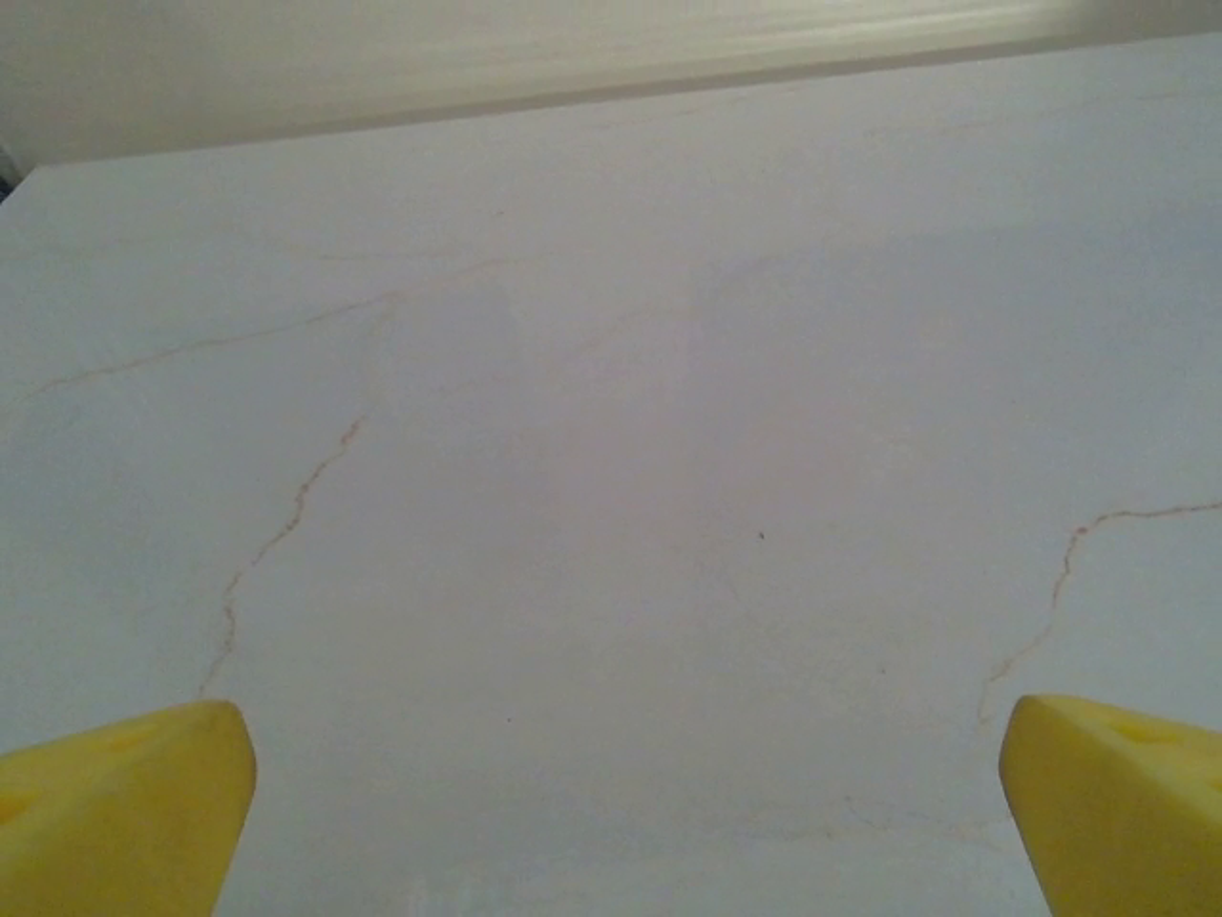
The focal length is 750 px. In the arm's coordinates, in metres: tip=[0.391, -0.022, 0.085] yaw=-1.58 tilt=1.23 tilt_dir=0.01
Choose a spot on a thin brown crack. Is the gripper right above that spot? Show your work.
Thin brown crack: pixel (1083, 533)
Where the gripper would land: (646, 891)
Offset right in the picture ~ 0.113 m
Offset up in the picture ~ 0.078 m
Picture right, in the arm's axes = (cos(yaw), sin(yaw)) = (cos(-1.58), sin(-1.58)) = (-0.009, -1.000)
Picture up, in the arm's axes = (-sin(yaw), cos(yaw)) = (1.000, -0.009)
Move = offset right * picture right + offset up * picture up = 0.113 * (-0.009, -1.000) + 0.078 * (1.000, -0.009) = (0.077, -0.114) m
Goal = tip + move = (0.391, -0.022) + (0.077, -0.114) = (0.468, -0.136) m
Distance to move = sqrt(0.077**2 + (-0.114)**2) = 0.138 m
Lined up (within 0.02 m)? 0.138 >= 0.02, so no
